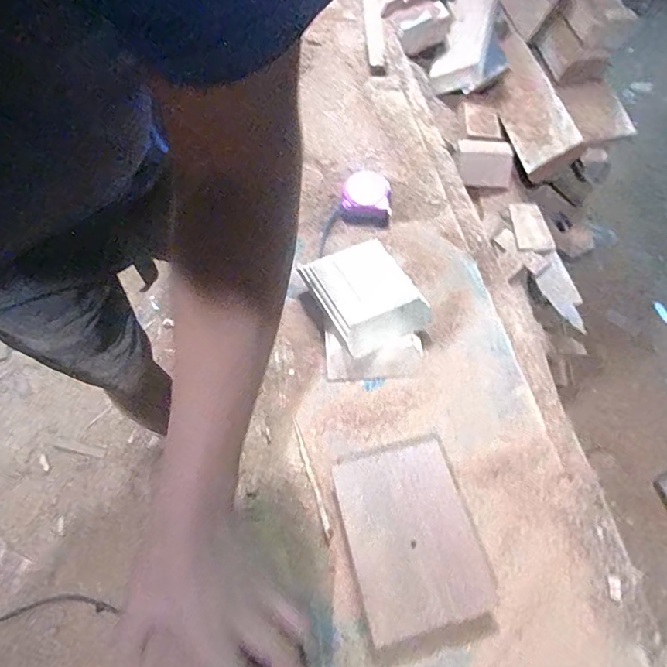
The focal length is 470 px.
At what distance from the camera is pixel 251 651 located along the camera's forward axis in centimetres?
32.6

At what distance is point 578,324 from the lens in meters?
0.863

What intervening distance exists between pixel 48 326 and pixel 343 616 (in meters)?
0.472

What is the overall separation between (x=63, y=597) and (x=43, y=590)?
49mm

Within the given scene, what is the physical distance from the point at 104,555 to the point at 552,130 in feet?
4.305

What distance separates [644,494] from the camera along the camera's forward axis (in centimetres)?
128.2

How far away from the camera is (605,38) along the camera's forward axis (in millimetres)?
966

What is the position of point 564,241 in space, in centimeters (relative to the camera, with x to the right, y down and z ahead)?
(53.3, -21.3, 108.7)

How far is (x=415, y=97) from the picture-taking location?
2.914 ft

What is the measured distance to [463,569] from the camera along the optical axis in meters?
0.408

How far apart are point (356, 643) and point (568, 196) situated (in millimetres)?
1042

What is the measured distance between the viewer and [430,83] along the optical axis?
3.396 feet

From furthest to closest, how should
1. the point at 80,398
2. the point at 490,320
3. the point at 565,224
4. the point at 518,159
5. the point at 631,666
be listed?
the point at 80,398 → the point at 565,224 → the point at 518,159 → the point at 490,320 → the point at 631,666

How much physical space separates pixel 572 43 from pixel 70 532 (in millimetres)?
1537

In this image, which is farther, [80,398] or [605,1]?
[80,398]

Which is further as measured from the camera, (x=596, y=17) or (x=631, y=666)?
(x=596, y=17)

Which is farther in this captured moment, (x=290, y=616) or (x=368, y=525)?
(x=368, y=525)

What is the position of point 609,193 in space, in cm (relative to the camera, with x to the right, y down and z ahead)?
(109.8, -55.9, 187.4)

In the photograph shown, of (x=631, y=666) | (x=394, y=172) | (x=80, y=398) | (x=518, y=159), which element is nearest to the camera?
(x=631, y=666)

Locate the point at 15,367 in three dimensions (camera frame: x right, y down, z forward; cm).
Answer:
(-89.1, 9.6, 131.7)

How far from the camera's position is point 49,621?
1.011 m

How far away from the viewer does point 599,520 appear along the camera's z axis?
46.5 cm

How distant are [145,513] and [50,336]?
0.668 m
